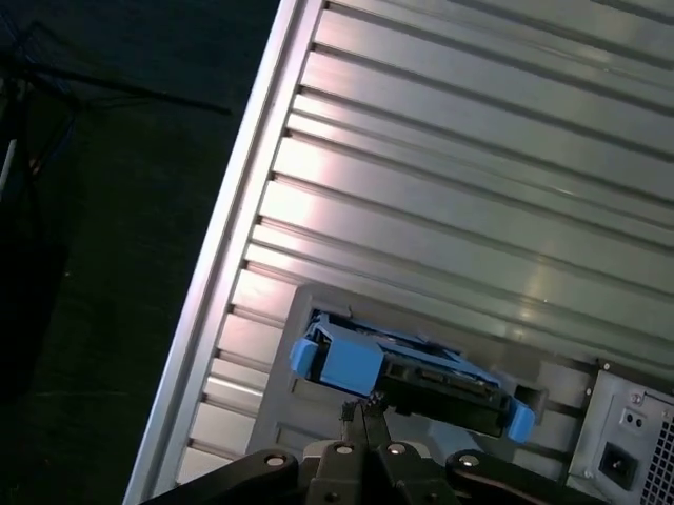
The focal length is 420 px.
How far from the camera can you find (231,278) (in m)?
0.356

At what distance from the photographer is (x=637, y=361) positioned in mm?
359

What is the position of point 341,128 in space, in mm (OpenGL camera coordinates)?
(4, 111, -361)

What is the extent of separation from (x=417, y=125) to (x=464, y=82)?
0.186ft

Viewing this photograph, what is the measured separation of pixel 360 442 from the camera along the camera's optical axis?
128 millimetres

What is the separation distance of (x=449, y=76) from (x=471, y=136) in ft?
0.184

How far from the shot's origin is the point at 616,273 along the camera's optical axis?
1.183 feet

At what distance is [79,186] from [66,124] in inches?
6.84

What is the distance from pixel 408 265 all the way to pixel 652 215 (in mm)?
221

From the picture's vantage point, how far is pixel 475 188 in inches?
14.20

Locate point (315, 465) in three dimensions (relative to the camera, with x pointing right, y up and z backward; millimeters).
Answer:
(-6, -57, -113)

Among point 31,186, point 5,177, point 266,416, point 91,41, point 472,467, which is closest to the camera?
point 472,467

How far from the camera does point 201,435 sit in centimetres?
35.2

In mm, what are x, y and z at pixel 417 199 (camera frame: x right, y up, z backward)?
(69, 50, -360)

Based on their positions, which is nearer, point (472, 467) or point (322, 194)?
point (472, 467)

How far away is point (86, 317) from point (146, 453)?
0.959m

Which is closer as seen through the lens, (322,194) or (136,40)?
(322,194)

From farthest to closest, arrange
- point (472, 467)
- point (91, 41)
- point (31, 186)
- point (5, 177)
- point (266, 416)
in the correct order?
point (91, 41) → point (31, 186) → point (5, 177) → point (266, 416) → point (472, 467)

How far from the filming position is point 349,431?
0.139m

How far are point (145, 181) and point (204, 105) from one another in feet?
0.882

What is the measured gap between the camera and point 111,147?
116.3 cm

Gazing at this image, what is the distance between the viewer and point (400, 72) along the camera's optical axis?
0.363 metres
